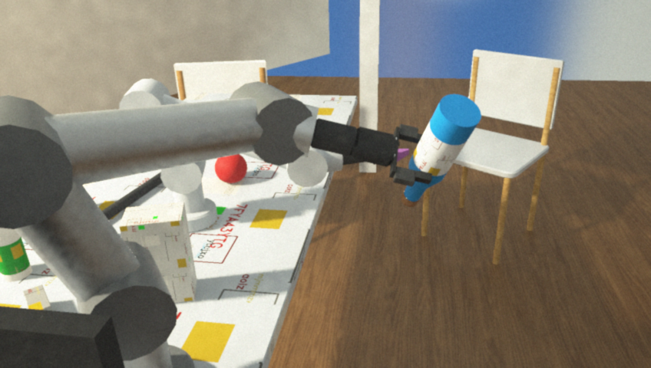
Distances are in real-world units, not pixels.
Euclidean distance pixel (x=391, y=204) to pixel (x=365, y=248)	47.4 cm
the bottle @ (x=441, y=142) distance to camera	72.5 cm
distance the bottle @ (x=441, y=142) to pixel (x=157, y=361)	47.4 cm
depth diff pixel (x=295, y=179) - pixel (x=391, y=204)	-185.4 cm
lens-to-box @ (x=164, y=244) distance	82.8 cm
